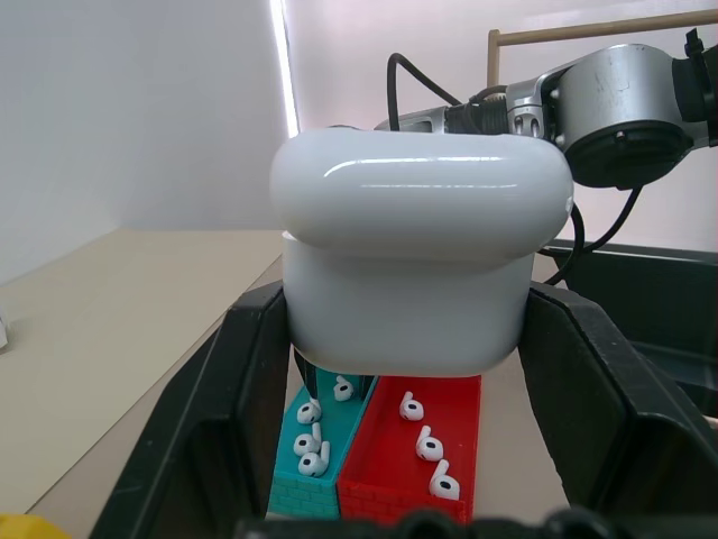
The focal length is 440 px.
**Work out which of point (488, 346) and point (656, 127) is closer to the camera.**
point (488, 346)

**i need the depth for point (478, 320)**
roughly 3.5in

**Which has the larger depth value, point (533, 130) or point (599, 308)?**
point (533, 130)

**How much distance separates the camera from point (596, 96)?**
roughly 9.6in

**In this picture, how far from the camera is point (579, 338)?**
roughly 2.8in

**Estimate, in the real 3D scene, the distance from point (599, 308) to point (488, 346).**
roughly 0.9in

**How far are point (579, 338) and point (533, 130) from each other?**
roughly 8.9in

